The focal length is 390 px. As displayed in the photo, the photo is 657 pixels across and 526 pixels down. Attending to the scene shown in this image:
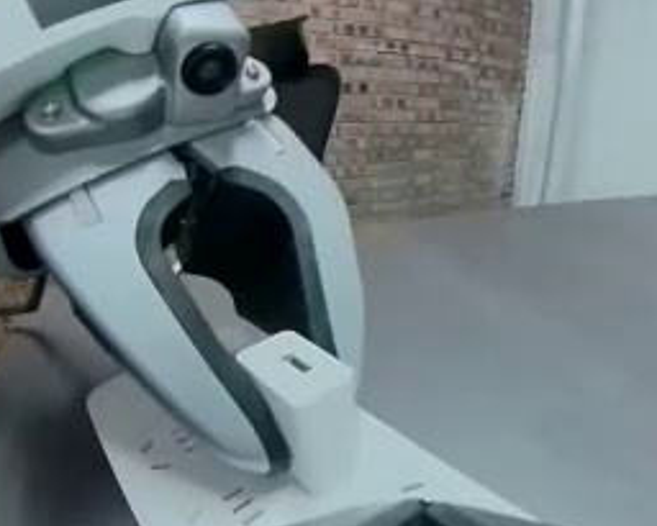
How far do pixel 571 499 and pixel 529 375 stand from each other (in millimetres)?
80

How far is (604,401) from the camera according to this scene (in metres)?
0.153

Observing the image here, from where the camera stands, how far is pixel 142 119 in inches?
4.26

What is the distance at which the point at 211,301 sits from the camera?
0.296 m

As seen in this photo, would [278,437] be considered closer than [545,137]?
Yes

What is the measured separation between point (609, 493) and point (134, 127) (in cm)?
20.4

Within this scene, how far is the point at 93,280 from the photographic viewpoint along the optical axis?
9.8cm

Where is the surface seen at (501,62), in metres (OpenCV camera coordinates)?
(0.806, -1.023, 1.718)

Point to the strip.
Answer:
(198, 473)

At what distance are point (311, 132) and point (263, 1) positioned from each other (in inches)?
29.10

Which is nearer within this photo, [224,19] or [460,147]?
[224,19]

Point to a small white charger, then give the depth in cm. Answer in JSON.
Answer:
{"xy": [298, 396], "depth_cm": 9.9}

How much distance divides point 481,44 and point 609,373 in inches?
75.83

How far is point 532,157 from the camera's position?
157.5 cm

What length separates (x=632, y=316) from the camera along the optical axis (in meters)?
0.224

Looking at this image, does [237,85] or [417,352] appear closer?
[237,85]

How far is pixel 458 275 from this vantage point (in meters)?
0.311

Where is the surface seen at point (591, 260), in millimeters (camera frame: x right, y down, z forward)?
(258, -9, 329)

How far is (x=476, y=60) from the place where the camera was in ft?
5.467
